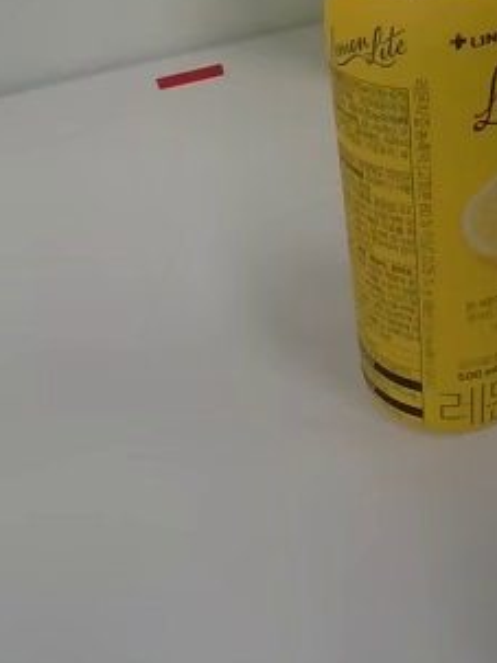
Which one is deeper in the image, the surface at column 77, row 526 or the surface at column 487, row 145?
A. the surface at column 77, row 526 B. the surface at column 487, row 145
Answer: A
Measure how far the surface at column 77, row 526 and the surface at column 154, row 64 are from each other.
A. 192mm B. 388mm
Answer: B
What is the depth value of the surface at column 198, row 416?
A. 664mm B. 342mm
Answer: B
